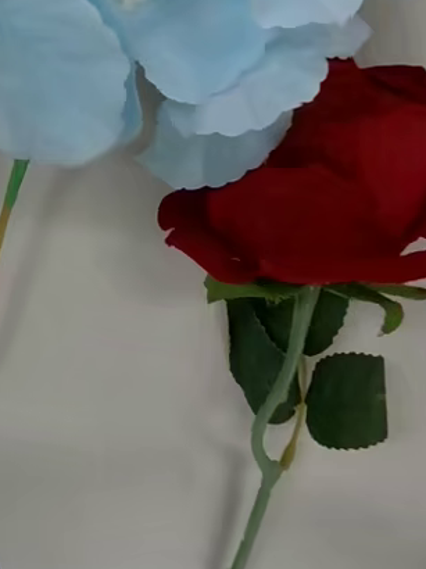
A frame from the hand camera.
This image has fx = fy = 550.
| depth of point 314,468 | 21.8 centimeters |
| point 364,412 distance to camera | 17.5 centimeters |
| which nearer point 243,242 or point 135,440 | point 243,242 |
